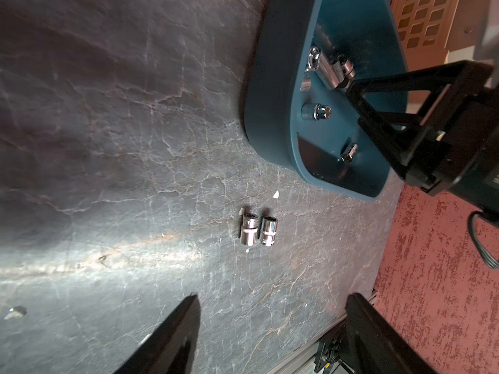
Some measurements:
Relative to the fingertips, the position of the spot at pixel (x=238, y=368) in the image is lower.
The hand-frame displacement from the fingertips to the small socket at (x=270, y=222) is 0.1 inches left, 1.6 inches down and 4.5 inches forward.
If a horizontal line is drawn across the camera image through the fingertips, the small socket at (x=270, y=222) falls above it.
